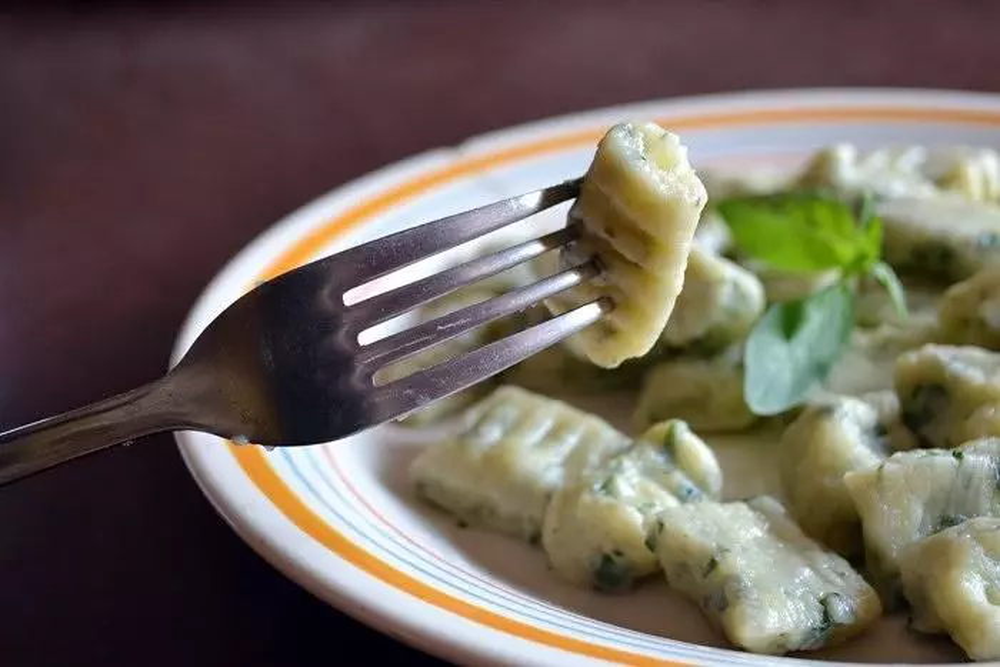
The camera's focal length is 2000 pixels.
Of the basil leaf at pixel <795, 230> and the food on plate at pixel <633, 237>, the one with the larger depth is the basil leaf.
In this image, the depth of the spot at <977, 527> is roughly 272 mm.
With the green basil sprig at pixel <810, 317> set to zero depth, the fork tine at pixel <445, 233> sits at -43 mm.
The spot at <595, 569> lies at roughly 292 mm from the camera.
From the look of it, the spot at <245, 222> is 443 mm from the camera.
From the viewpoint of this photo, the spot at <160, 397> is 266 mm away.
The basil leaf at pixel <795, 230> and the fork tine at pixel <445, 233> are 85 mm apart.
